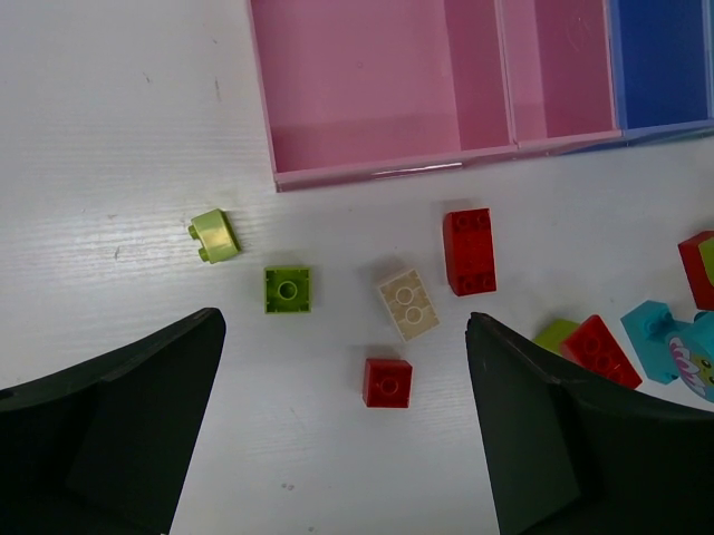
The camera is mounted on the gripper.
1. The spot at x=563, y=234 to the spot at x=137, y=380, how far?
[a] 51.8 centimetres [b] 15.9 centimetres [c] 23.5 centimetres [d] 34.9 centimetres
d
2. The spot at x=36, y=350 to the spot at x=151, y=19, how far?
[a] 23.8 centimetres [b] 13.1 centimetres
a
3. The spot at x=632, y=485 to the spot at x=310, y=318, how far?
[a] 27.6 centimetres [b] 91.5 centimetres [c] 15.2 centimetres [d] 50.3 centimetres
a
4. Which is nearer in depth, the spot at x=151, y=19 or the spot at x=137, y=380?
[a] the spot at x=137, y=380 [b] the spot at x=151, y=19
a
